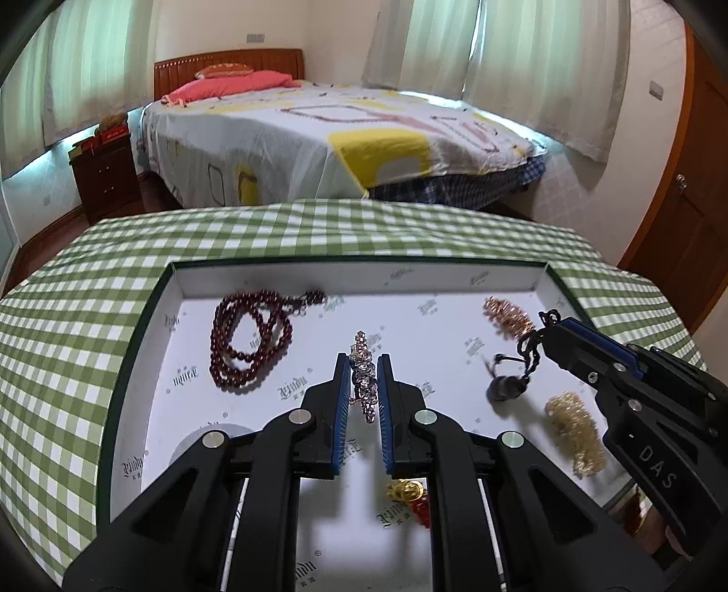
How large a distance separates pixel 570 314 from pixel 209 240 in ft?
1.154

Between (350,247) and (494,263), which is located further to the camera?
(350,247)

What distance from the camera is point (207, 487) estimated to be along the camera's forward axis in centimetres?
4.7

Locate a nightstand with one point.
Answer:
[107,178]

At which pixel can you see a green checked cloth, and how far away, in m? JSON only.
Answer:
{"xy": [318, 232], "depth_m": 0.284}

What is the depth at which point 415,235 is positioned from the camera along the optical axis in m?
0.284

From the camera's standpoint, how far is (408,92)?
145.2 cm

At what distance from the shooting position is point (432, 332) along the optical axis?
0.646 ft

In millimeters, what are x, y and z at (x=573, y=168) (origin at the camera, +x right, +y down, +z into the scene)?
(1137, -683, 1095)

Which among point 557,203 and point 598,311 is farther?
point 557,203

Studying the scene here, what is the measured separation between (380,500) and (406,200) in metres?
0.462

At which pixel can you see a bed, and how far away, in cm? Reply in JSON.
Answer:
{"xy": [341, 136], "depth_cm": 34.5}

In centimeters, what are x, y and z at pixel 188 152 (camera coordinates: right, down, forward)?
(-54.5, -43.8, 66.0)

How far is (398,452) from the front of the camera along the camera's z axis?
0.222ft

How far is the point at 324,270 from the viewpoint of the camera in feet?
0.653

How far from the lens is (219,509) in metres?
0.046

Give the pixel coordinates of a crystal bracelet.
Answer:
[365,380]

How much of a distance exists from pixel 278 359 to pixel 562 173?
1.671 meters

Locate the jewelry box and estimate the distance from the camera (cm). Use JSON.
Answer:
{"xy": [454, 273], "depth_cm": 21.9}

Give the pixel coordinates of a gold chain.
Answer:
(573,431)

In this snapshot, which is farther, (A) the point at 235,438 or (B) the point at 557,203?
(B) the point at 557,203

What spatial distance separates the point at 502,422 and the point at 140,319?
0.236m

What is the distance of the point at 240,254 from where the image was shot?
0.239m
